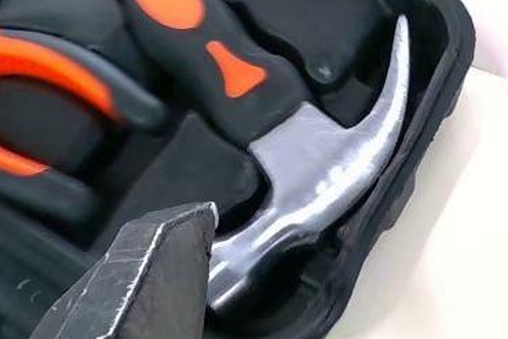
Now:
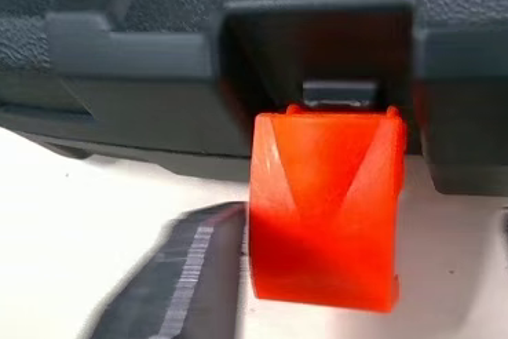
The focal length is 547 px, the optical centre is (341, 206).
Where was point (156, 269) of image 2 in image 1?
on the gripper
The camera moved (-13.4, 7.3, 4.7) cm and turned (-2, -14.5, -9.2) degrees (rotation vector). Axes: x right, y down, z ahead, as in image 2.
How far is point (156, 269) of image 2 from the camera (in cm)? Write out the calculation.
Match in image 1: it moves with the camera, so can't triangulate
Depth by eye ≈ 7.2 cm
